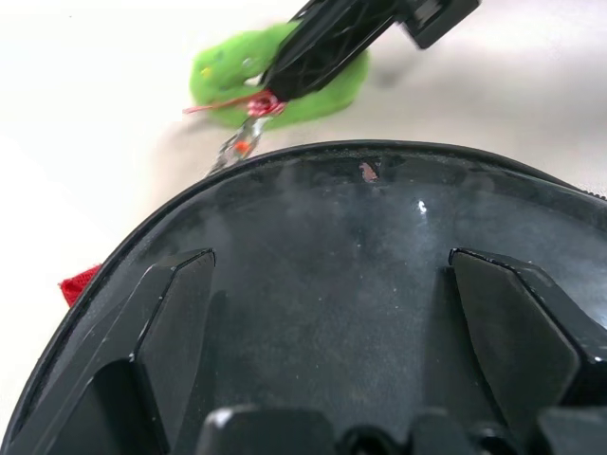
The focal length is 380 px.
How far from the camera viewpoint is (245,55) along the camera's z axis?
16.3 cm

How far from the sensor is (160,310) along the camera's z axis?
0.218ft

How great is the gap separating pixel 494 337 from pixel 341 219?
5.6cm

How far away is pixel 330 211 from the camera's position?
0.12 meters

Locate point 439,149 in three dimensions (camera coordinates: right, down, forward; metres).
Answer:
(0.048, -0.028, 0.131)

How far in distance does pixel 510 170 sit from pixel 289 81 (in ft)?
0.31

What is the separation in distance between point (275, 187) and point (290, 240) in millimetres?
23

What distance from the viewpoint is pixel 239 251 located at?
11.7 cm

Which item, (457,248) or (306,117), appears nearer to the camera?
(457,248)

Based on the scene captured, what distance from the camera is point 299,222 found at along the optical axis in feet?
0.40

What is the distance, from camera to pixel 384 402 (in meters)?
0.09

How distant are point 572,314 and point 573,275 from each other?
4.9 cm

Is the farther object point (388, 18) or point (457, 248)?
point (388, 18)

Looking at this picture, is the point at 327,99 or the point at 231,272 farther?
the point at 327,99

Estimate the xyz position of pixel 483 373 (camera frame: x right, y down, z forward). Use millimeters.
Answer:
(43, 34, 89)

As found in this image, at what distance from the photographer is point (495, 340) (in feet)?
0.27

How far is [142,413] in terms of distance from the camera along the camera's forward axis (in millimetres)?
62

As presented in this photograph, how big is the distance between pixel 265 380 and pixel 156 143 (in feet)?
0.43

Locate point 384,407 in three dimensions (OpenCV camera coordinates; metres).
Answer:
(0.020, 0.043, 0.091)

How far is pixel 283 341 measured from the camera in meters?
0.10

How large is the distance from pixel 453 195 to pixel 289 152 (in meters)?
0.06
